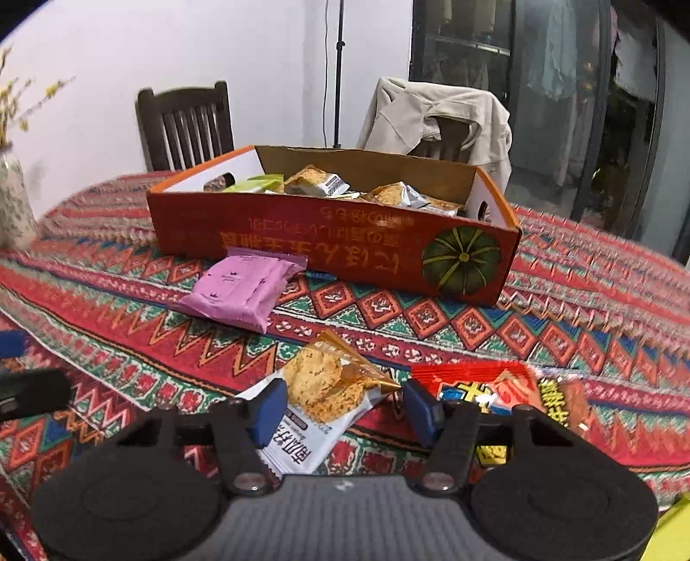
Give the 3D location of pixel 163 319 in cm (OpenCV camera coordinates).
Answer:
(-13.7, 0.6, 21.2)

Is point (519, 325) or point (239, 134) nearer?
point (519, 325)

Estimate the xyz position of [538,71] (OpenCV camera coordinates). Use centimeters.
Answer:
(119.8, -149.2, 129.2)

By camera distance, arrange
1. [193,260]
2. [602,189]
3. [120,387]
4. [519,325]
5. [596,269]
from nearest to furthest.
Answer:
[120,387] → [519,325] → [193,260] → [596,269] → [602,189]

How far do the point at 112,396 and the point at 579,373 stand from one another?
31.3cm

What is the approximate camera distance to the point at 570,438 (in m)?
0.06

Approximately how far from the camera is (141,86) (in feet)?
1.89

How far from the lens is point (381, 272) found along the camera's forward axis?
244 mm

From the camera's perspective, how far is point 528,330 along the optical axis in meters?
0.22

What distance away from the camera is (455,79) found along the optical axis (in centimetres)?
141.8

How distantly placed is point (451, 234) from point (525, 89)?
2.05m

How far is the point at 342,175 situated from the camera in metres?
0.41

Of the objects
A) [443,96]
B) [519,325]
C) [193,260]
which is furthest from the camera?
[443,96]

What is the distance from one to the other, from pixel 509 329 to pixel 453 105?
1.01 meters

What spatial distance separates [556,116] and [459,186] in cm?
194.3

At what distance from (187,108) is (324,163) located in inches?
28.07

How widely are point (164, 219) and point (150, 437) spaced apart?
0.824 ft

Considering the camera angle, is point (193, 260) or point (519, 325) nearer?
point (519, 325)

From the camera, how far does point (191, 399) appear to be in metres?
0.16

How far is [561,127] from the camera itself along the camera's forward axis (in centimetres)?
149.6

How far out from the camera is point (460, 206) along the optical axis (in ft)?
1.28

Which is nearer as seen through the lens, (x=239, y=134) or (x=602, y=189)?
(x=239, y=134)

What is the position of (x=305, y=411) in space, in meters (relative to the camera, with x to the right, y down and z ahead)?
(-0.018, 0.044, 0.136)
